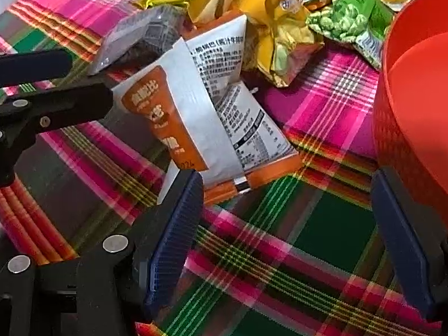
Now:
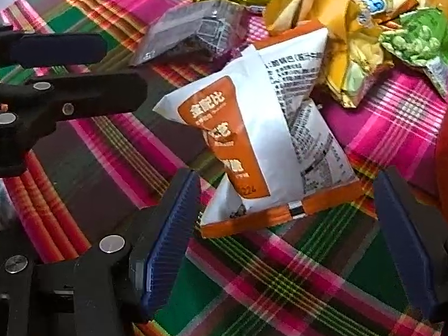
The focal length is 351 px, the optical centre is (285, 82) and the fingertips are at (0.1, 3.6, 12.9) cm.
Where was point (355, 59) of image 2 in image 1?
[282, 41]
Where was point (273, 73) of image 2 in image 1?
[197, 58]
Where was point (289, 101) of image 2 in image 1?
[213, 81]
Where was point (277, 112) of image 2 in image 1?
[202, 91]
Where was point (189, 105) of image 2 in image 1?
[130, 95]
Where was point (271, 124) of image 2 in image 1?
[198, 102]
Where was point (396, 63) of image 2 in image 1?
[327, 42]
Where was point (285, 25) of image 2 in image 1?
[209, 16]
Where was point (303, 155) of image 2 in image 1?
[232, 128]
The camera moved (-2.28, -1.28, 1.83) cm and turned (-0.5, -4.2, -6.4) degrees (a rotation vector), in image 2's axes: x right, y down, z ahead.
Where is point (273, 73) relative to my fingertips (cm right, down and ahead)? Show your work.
Match in image 1: (197, 58)
Lens distortion: small
With the camera's turn undone = (197, 58) rotated by (0.5, 4.2, 6.4) degrees = (227, 47)
Shift in x = 227 - 273 = -46 px
Pixels from centre = 227 - 285 = -58 px
Depth = (focal length * move right - pixels from centre * move ahead) / shift = (351 * (-2.28) - (-58) * 1.83) / (-46) = (-800.28 - (-106.14)) / (-46) = -694.14 / (-46) = 15.1 cm
Right of the camera = (x - centre x) * depth / focal length = (273 - 285) * 15.1 / 351 = -0.5 cm
Down from the camera = (y - centre y) * depth / focal length = (73 - 82) * 15.1 / 351 = -0.4 cm
From the fingertips = (right, down, depth) - fingertips = (-0.5, -0.4, 15.1) - (0.1, 3.6, 12.9) = (-0.6, -4.0, 2.2) cm
Between the fingers? no
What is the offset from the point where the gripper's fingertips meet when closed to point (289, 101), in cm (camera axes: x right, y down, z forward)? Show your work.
Match in image 1: (213, 81)
Lens distortion: small
With the camera's turn undone = (213, 81) rotated by (0.5, 4.2, 6.4) degrees = (240, 71)
Shift in x = 240 - 289 = -49 px
Pixels from centre = 240 - 285 = -45 px
Depth = (focal length * move right - pixels from centre * move ahead) / shift = (351 * (-2.28) - (-45) * 1.83) / (-49) = (-800.28 - (-82.35)) / (-49) = -717.93 / (-49) = 14.7 cm
Right of the camera = (x - centre x) * depth / focal length = (289 - 285) * 14.7 / 351 = 0.2 cm
Down from the camera = (y - centre y) * depth / focal length = (101 - 82) * 14.7 / 351 = 0.8 cm
From the fingertips = (right, down, depth) - fingertips = (0.2, 0.8, 14.7) - (0.1, 3.6, 12.9) = (0.1, -2.8, 1.8) cm
Between the fingers? no
